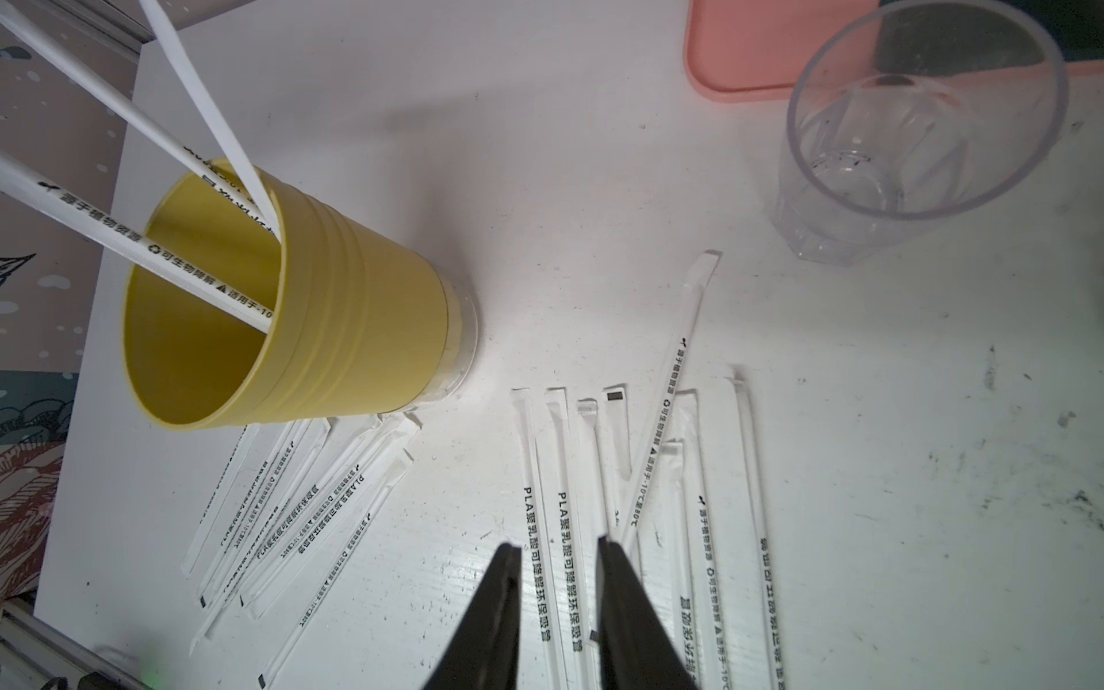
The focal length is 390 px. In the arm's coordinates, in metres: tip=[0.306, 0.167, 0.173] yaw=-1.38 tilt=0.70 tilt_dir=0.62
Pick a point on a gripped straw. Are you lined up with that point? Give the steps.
Gripped straw: at (94, 221)
Where the gripper would land if lowered straight down: (640, 469)
Offset right in the image ≈ -0.220 m
Offset up in the image ≈ 0.113 m
Image right, in the arm's axes = (cos(yaw), sin(yaw)) = (cos(-1.38), sin(-1.38)) = (0.190, -0.982)
Image up, in the arm's axes = (-sin(yaw), cos(yaw)) = (0.982, 0.190)
Move = offset right · image right + offset up · image up = -0.220 · (0.190, -0.982) + 0.113 · (0.982, 0.190) = (0.069, 0.238) m
Goal = tip + move = (0.306, 0.167) + (0.069, 0.238) = (0.375, 0.405) m
Distance to move = √(0.069² + 0.238²) = 0.248 m
Lined up (within 0.02 m)? 0.248 ≥ 0.02, so no
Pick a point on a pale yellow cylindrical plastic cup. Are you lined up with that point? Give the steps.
Pale yellow cylindrical plastic cup: at (365, 346)
Where the gripper would land if lowered straight down: (640, 469)
Offset right in the image ≈ -0.119 m
Offset up in the image ≈ 0.064 m
Image right, in the arm's axes = (cos(yaw), sin(yaw)) = (cos(-1.38), sin(-1.38)) = (0.190, -0.982)
Image up, in the arm's axes = (-sin(yaw), cos(yaw)) = (0.982, 0.190)
Move = offset right · image right + offset up · image up = -0.119 · (0.190, -0.982) + 0.064 · (0.982, 0.190) = (0.040, 0.129) m
Goal = tip + move = (0.306, 0.167) + (0.040, 0.129) = (0.346, 0.296) m
Distance to move = √(0.040² + 0.129²) = 0.135 m
Lined up (within 0.02 m)? 0.135 ≥ 0.02, so no
